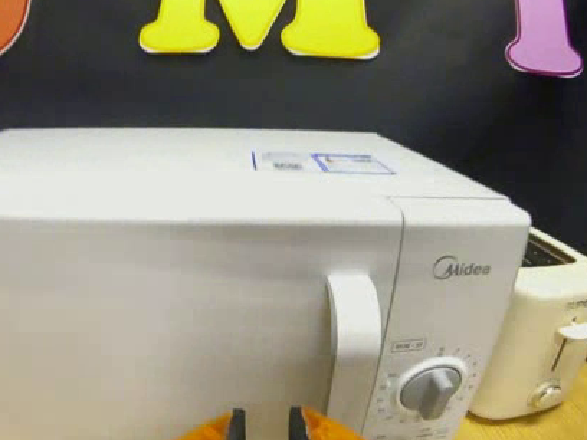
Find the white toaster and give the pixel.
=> x=547, y=335
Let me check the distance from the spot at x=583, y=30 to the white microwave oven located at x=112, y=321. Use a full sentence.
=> The 3D distance between the spot at x=583, y=30 and the white microwave oven located at x=112, y=321 comes to 87.8 cm.
